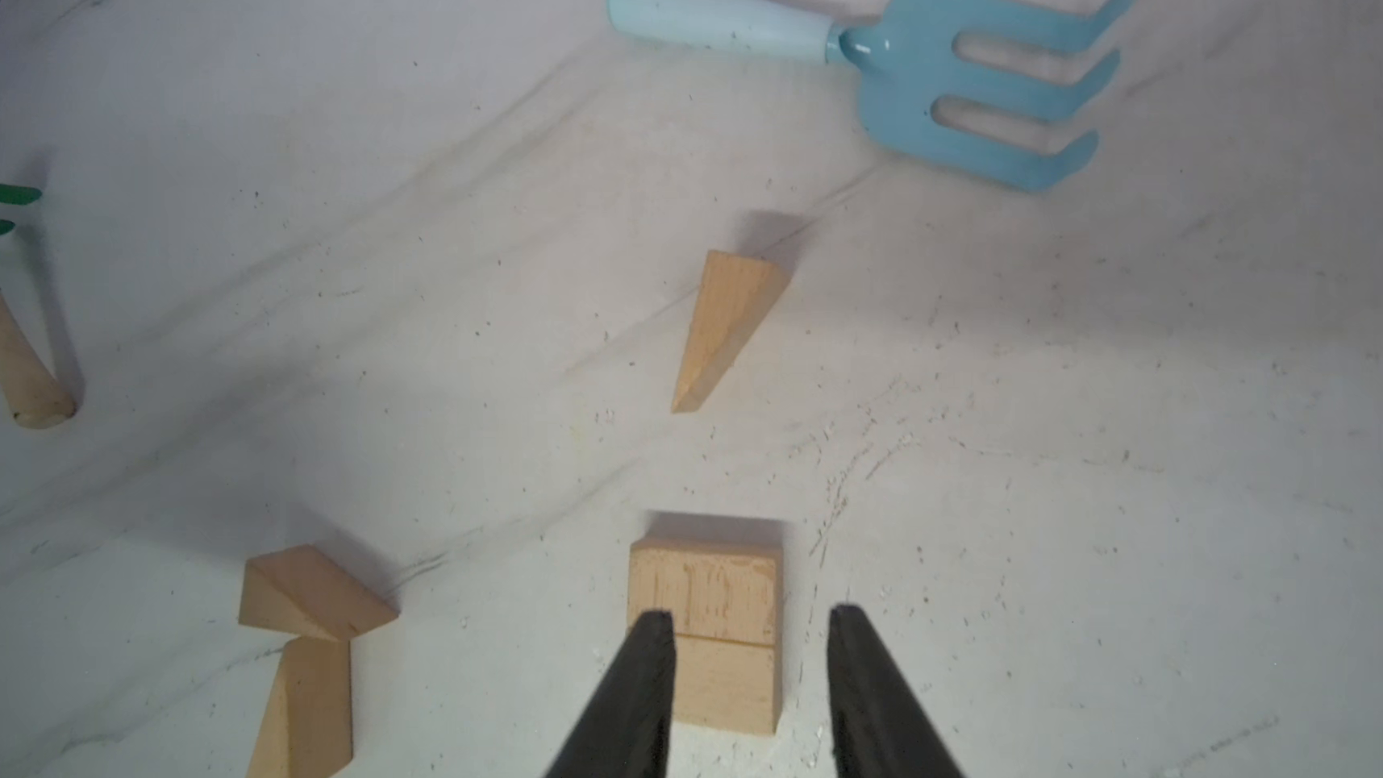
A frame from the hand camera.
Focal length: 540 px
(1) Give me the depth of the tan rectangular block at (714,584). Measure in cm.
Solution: 21.2
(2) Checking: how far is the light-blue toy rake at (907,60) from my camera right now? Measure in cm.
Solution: 22.6
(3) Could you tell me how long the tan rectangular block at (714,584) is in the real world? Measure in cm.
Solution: 6.2
